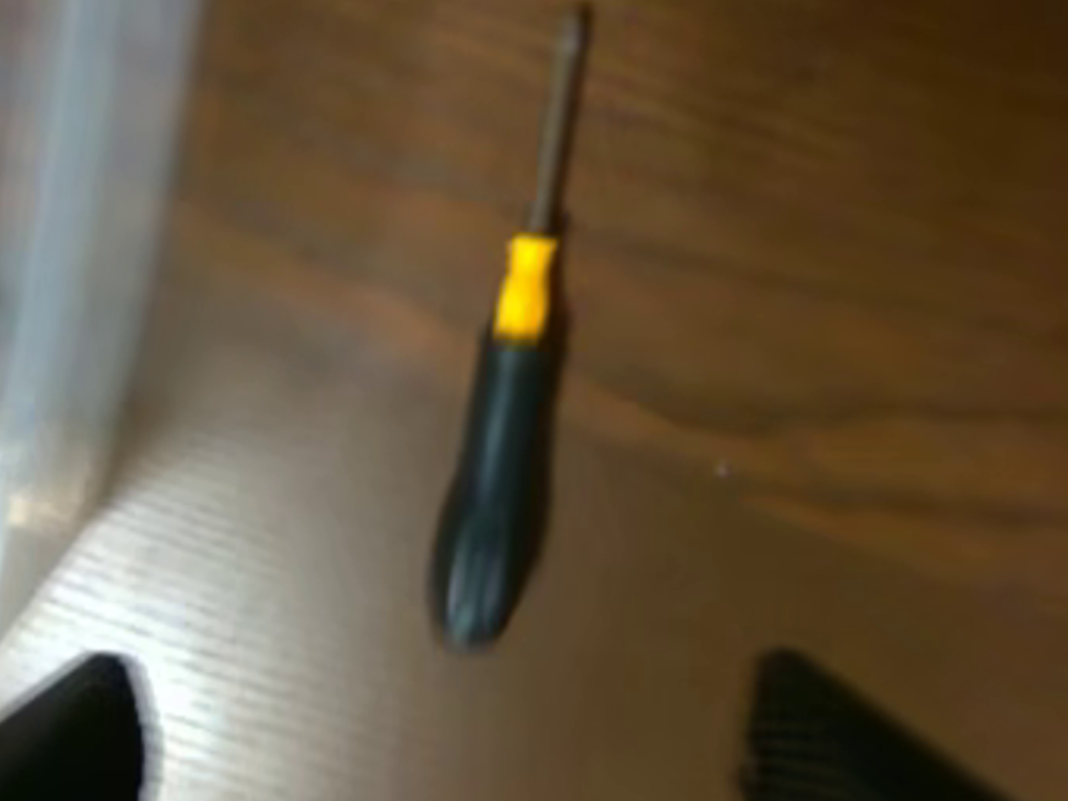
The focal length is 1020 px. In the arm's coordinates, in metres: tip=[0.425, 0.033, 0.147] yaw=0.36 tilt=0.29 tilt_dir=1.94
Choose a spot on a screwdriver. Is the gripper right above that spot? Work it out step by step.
Screwdriver: pixel (494, 504)
Spot straight below the gripper: (432, 409)
Offset right in the picture ≈ 0.015 m
Offset up in the picture ≈ -0.020 m
Picture right, in the arm's axes = (cos(yaw), sin(yaw)) = (cos(0.36), sin(0.36)) = (0.936, 0.352)
Picture up, in the arm's axes = (-sin(yaw), cos(yaw)) = (-0.352, 0.936)
Move = offset right × picture right + offset up × picture up = 0.015 × (0.936, 0.352) + (-0.020) × (-0.352, 0.936) = (0.021, -0.013) m
Target = tip + move = (0.425, 0.033) + (0.021, -0.013) = (0.446, 0.020) m
Distance to move = √(0.021² + (-0.013)²) = 0.025 m
Lined up (within 0.02 m)? 0.025 ≥ 0.02, so no
